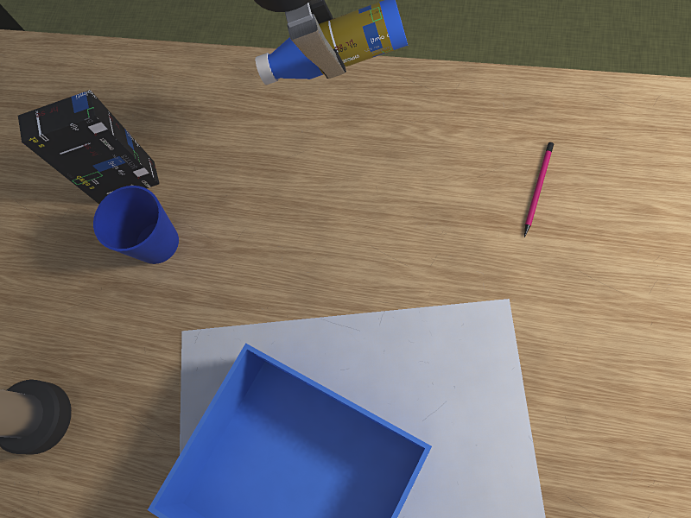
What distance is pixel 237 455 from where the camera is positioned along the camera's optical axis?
2.393ft

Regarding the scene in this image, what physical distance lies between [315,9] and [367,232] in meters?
0.305

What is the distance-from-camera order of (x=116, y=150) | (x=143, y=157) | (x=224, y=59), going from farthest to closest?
(x=224, y=59), (x=143, y=157), (x=116, y=150)

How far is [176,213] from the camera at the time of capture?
2.794 feet

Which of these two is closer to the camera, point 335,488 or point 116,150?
point 335,488

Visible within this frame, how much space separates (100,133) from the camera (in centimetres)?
73.0

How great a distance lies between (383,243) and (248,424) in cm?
28.7

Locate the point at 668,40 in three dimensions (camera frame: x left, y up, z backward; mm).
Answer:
(-998, 678, -1863)

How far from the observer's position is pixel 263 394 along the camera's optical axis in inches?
29.50

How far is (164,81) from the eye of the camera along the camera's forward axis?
928mm

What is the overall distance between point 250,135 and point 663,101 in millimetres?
575

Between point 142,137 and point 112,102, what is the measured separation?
87mm

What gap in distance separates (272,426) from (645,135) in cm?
61.7

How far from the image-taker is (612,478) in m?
0.675

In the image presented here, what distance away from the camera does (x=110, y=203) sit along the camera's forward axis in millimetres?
776

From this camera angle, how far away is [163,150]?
2.914 ft

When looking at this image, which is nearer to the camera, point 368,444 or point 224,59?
point 368,444

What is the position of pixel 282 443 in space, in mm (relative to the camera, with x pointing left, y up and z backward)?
(76, -223, -727)

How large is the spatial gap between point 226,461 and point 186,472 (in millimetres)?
59

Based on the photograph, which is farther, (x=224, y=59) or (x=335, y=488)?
(x=224, y=59)

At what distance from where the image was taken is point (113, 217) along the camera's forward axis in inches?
31.11

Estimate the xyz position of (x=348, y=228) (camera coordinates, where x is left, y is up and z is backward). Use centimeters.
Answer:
(-0.4, 4.1, -81.2)

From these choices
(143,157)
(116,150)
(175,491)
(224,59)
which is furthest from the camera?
(224,59)
